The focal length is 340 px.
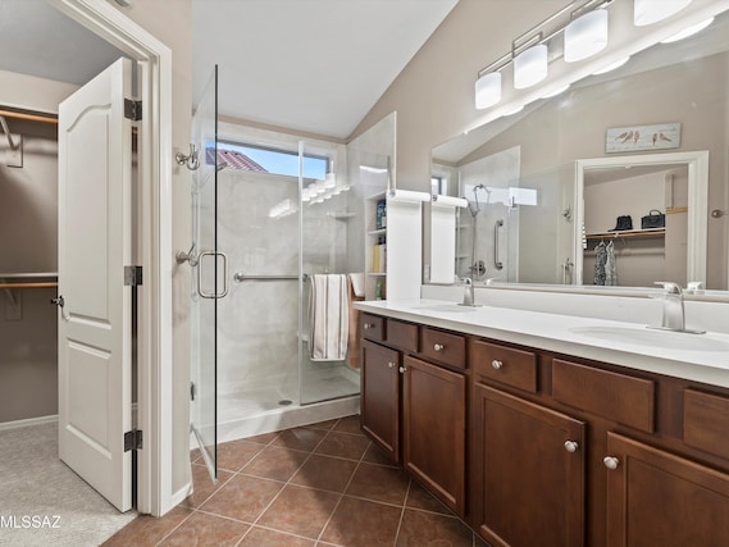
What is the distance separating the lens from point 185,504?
162cm

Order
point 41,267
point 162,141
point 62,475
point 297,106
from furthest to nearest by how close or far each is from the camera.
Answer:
point 297,106, point 41,267, point 62,475, point 162,141

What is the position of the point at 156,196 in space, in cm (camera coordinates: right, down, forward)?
(-93, -34, 152)

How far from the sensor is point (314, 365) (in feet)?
9.39

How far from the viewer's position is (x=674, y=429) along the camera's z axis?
794 millimetres

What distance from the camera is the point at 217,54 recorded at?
8.18 feet

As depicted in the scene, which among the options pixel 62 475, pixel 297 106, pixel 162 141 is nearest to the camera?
pixel 162 141

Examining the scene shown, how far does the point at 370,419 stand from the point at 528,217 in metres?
1.45

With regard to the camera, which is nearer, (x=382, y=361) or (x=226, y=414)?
(x=382, y=361)

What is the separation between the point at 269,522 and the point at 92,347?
3.91 ft

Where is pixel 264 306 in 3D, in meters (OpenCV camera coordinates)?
(-0.93, 0.31, 3.17)

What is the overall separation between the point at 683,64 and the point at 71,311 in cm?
298

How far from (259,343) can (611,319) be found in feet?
8.71

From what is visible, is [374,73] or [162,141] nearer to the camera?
[162,141]

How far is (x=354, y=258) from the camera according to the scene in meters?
2.92

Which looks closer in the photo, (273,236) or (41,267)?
(41,267)

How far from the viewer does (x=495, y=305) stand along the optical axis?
2006mm

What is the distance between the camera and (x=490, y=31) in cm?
209

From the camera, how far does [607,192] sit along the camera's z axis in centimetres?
154

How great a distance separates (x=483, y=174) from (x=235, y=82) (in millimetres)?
2067

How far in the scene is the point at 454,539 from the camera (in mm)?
1411

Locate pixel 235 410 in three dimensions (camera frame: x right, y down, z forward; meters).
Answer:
(-0.96, 1.01, 2.52)

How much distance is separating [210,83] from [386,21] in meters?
1.47
